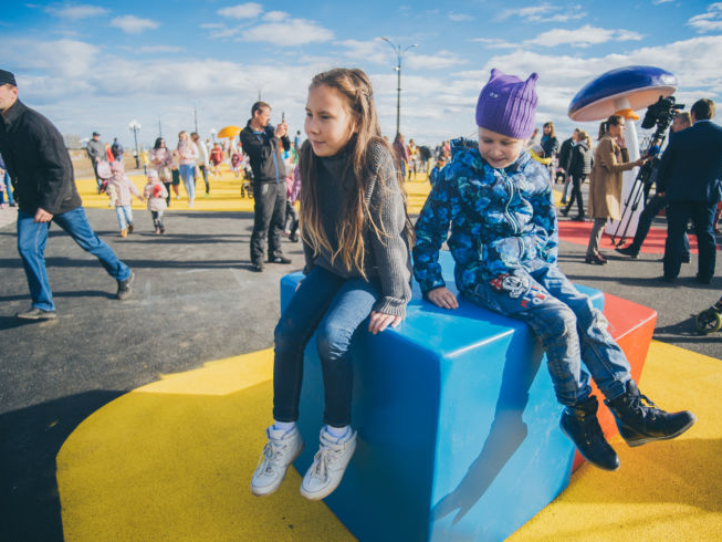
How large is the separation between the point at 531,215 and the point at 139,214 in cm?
1053

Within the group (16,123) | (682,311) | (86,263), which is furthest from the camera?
(86,263)

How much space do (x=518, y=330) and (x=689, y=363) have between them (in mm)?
2664

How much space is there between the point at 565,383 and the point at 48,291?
461 centimetres

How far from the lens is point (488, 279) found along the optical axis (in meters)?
1.81

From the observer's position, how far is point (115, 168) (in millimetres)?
7636

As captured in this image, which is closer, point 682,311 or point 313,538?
point 313,538

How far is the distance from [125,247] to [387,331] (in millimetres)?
6865

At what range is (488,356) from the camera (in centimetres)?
147

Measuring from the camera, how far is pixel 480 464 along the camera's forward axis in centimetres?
156

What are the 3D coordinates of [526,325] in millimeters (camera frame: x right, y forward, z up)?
(683, 1629, -225)

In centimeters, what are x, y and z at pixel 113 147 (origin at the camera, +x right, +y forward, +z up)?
(-916, 1544, 458)

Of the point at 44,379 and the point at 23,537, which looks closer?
the point at 23,537

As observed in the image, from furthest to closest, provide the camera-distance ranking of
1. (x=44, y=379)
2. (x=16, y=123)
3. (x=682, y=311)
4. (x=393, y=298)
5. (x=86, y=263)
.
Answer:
(x=86, y=263), (x=682, y=311), (x=16, y=123), (x=44, y=379), (x=393, y=298)

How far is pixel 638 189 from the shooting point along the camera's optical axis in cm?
704

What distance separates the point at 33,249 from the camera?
3916mm

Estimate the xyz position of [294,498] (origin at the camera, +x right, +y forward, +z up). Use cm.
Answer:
(-33, 202, -113)

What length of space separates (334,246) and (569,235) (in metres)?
8.11

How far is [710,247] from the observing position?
204 inches

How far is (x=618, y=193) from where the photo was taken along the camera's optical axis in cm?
624

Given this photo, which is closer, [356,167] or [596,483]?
[356,167]

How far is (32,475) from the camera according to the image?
215 cm

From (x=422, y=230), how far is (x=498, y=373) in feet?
2.47
